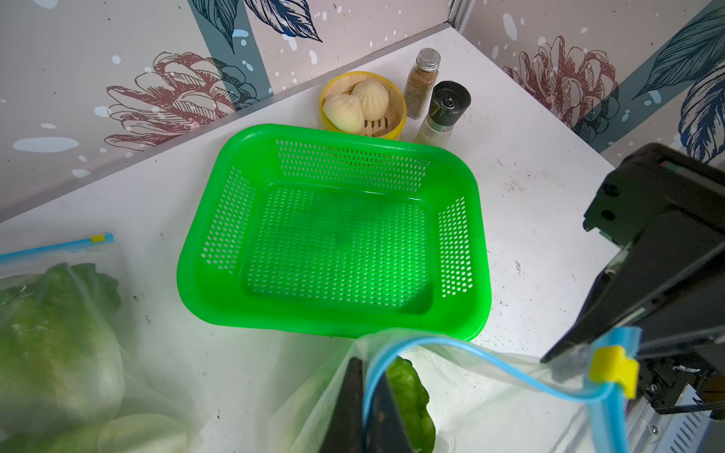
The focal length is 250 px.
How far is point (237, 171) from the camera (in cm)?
37.6
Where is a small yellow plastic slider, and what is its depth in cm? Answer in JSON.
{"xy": [615, 369], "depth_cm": 9.2}
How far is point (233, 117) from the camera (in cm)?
53.1
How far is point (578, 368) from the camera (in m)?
0.104
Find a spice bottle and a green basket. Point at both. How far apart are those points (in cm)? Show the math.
Spice bottle: pixel (424, 73), depth ~ 46.7 cm
Green basket: pixel (336, 241), depth ~ 42.3 cm
Gap across the image ~ 32.7 cm
Depth gap = 46.7 - 42.3 = 4.4 cm
Total distance = sqrt(gap across the image**2 + depth gap**2) = sqrt(32.7**2 + 4.4**2) = 33.0 cm
